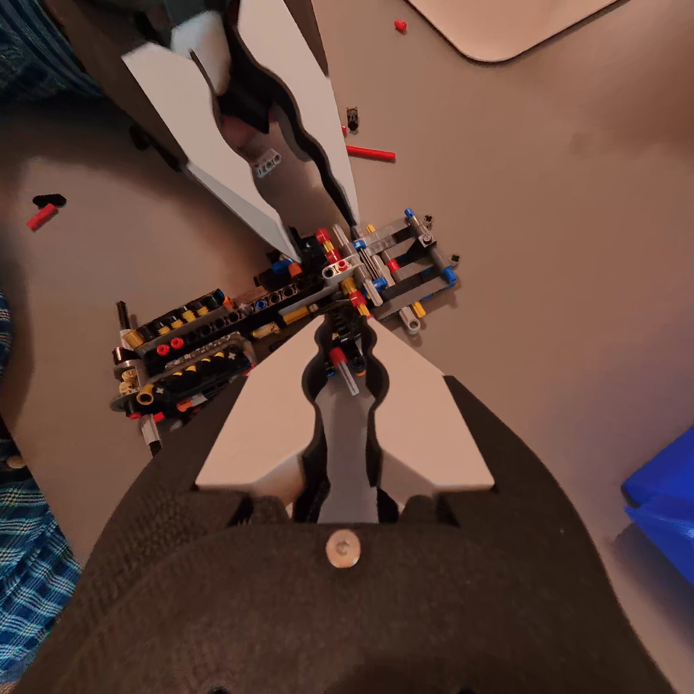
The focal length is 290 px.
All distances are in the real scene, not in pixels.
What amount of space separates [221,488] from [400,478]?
0.131 feet

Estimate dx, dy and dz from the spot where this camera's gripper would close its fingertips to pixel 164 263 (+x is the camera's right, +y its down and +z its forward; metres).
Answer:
(-0.130, -0.044, 0.054)

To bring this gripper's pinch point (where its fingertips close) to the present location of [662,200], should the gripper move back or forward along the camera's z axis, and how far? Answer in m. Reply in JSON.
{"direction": "forward", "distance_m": 0.033}

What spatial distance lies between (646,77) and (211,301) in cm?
33.9

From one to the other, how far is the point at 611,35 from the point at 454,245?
0.216 metres

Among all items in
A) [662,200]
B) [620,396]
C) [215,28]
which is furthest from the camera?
[662,200]

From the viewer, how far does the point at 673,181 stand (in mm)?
188

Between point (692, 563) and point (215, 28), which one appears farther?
point (215, 28)

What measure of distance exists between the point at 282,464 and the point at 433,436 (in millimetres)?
38

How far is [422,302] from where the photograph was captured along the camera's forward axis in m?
0.181

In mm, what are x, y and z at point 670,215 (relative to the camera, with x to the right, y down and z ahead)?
(203, -83, 183)

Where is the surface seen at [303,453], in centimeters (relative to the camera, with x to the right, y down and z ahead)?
(-1.0, 2.5, 6.9)

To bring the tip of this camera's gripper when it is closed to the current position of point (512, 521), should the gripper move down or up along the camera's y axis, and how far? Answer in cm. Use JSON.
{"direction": "down", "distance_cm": 4.9}

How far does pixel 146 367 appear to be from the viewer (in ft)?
0.523

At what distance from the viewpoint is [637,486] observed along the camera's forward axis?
138 millimetres

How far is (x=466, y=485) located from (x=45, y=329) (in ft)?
0.902

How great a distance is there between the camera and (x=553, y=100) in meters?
0.212

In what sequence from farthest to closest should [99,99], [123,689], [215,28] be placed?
[99,99], [215,28], [123,689]

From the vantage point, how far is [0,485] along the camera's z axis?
0.186 meters

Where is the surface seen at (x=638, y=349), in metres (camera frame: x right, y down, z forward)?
(0.165, 0.002, 0.166)

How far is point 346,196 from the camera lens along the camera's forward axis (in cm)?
15.2

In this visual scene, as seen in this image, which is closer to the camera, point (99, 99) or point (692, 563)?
point (692, 563)

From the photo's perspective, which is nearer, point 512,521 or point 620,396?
point 512,521

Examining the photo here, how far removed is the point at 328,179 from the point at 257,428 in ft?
0.426

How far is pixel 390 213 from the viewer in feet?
0.660

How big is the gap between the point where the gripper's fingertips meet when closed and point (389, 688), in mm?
130

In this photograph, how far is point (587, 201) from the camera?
0.190m
